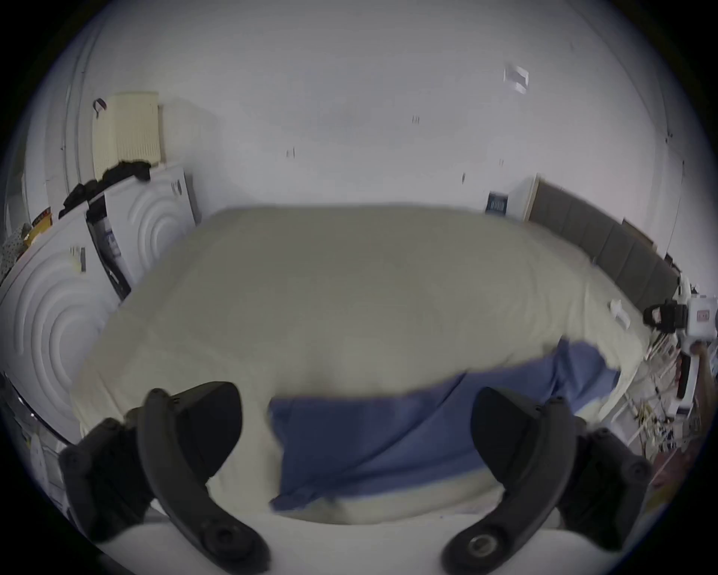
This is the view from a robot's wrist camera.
Query: Report the depth value at pixel (358, 316).
Result: Around 410 mm
Query: please estimate depth for pixel (488, 368)
Result: Around 317 mm
Query: For this image, determine the depth of pixel (229, 296).
Result: Around 436 mm
Query: Which is nearer to the camera, would you say: pixel (492, 382) or pixel (310, 267)?
Result: Pixel (492, 382)
Query: For this image, determine the depth of pixel (255, 394).
Result: Around 273 mm
Query: How far does pixel (320, 162) lie from the point of view of this shot?
Result: Around 954 mm
